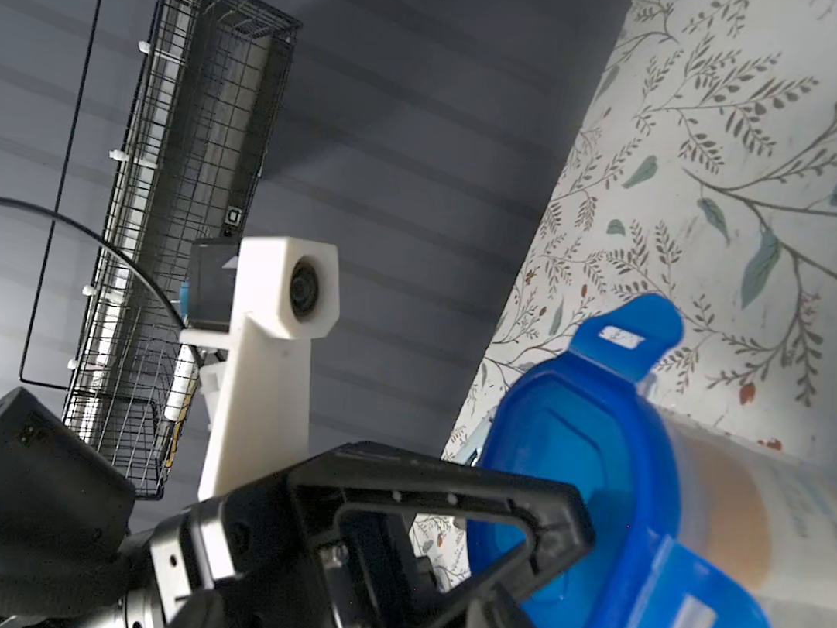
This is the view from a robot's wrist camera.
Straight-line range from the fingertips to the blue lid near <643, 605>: 7.1 cm.
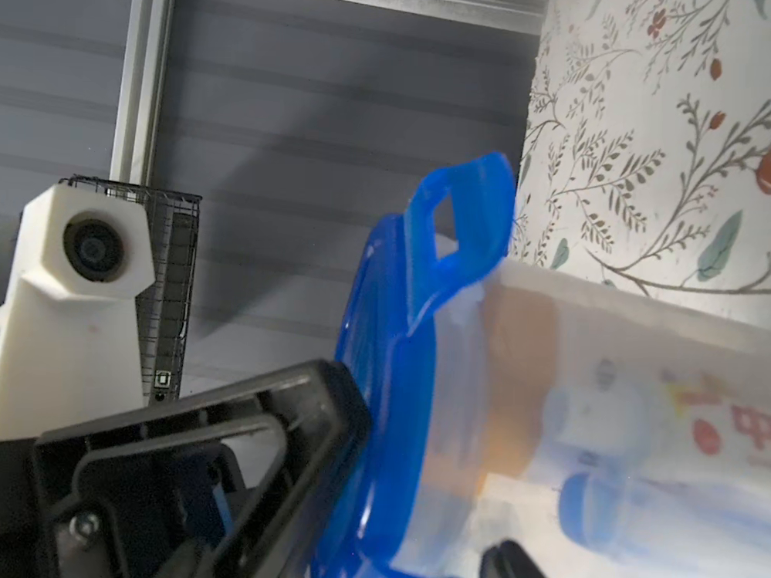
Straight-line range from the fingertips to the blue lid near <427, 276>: 5.2 cm.
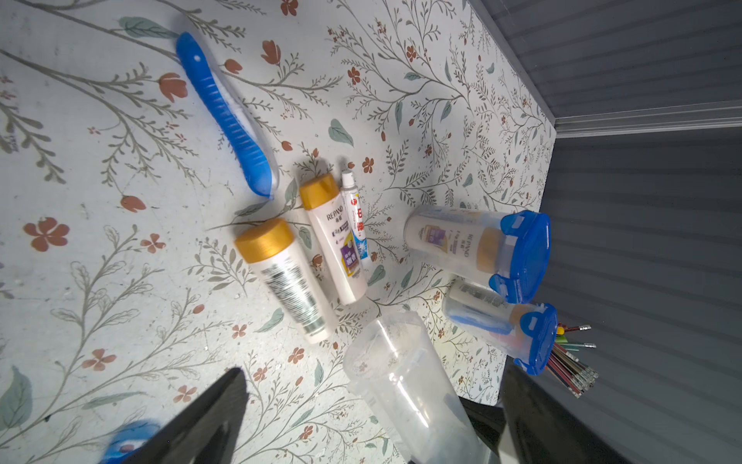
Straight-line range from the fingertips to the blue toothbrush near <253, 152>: 16.4 cm.
